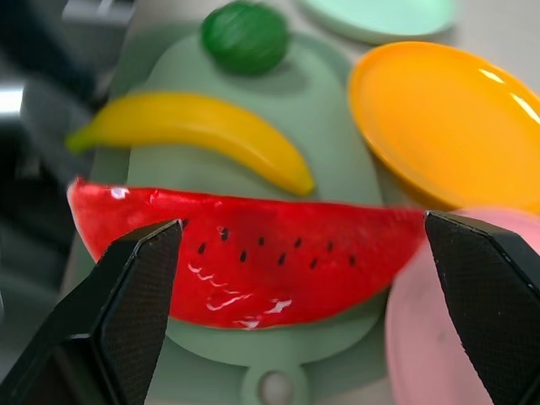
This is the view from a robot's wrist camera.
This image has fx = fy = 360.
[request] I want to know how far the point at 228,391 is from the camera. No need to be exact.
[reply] 18 centimeters.
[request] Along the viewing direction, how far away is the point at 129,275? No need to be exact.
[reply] 7 centimeters.
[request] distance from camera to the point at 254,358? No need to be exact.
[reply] 19 centimeters.
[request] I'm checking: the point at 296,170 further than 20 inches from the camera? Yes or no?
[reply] No.
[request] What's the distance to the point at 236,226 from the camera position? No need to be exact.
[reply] 16 centimeters.
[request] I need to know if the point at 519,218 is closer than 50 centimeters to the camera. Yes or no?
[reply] Yes.
